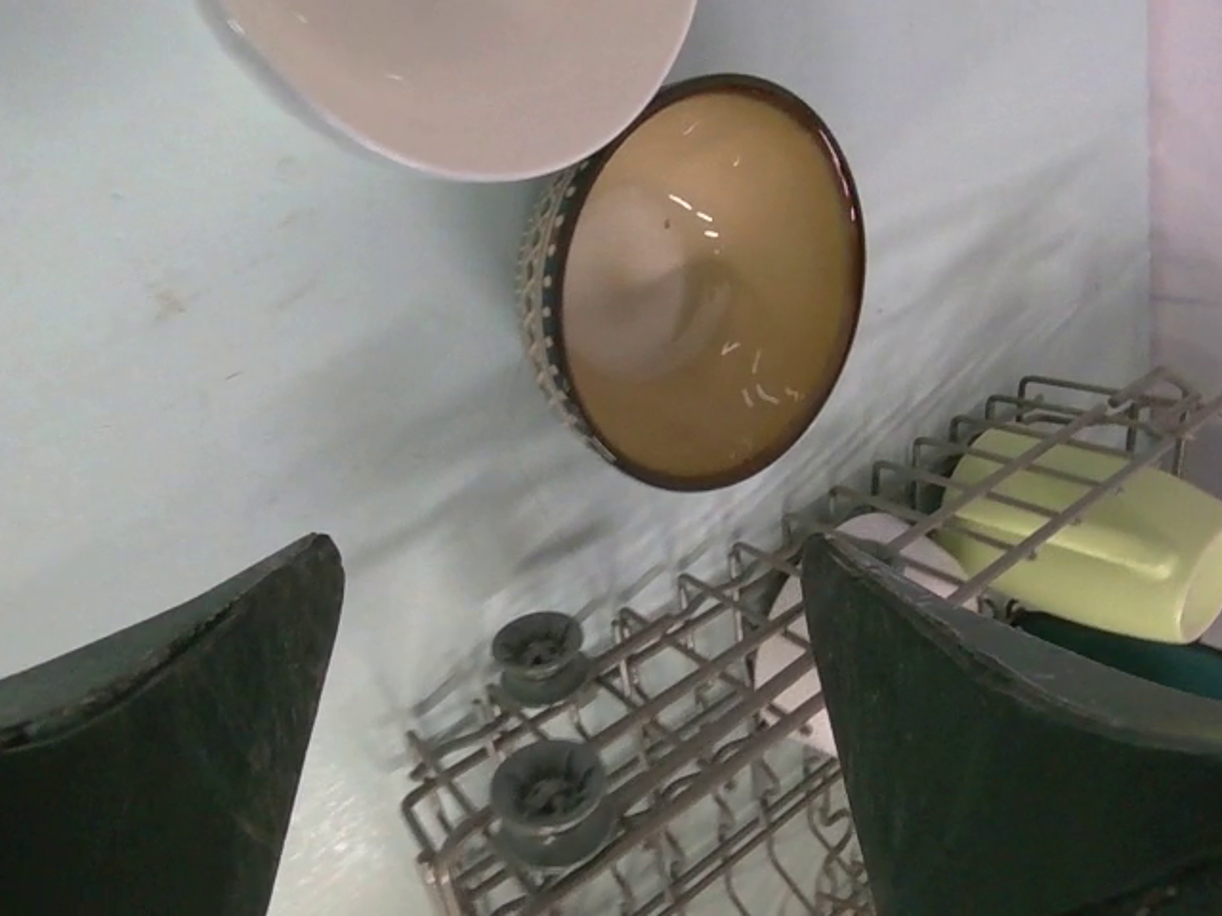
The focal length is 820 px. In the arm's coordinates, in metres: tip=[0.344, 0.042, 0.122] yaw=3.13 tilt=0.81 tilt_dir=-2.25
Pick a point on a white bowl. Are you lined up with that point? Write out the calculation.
White bowl: at (484, 90)
Going straight down, the gripper lands at: (355, 431)
Gap right in the picture: about 0.016 m
Gap up in the picture: about 0.087 m
Picture right, in the arm's axes = (cos(yaw), sin(yaw)) = (cos(3.13), sin(3.13)) = (-1.000, 0.012)
Picture up, in the arm's axes = (-sin(yaw), cos(yaw)) = (-0.012, -1.000)
Move = gap right * picture right + gap up * picture up = 0.016 * (-1.000, 0.012) + 0.087 * (-0.012, -1.000) = (-0.017, -0.087) m
Target = tip + move = (0.344, 0.042) + (-0.017, -0.087) = (0.327, -0.045) m
Distance to move = sqrt((-0.017)^2 + (-0.087)^2) = 0.089 m
Lined up (within 0.02 m)? 0.089 >= 0.02, so no
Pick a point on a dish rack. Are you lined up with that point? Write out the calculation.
Dish rack: at (724, 838)
Going straight down, the gripper lands at: (355, 431)
Gap right in the picture: about 0.161 m
Gap up in the picture: about -0.221 m
Picture right, in the arm's axes = (cos(yaw), sin(yaw)) = (cos(3.13), sin(3.13)) = (-1.000, 0.012)
Picture up, in the arm's axes = (-sin(yaw), cos(yaw)) = (-0.012, -1.000)
Move = gap right * picture right + gap up * picture up = 0.161 * (-1.000, 0.012) + (-0.221) * (-0.012, -1.000) = (-0.158, 0.223) m
Target = tip + move = (0.344, 0.042) + (-0.158, 0.223) = (0.186, 0.265) m
Distance to move = sqrt((-0.158)^2 + 0.223^2) = 0.273 m
Lined up (within 0.02 m)? 0.273 >= 0.02, so no
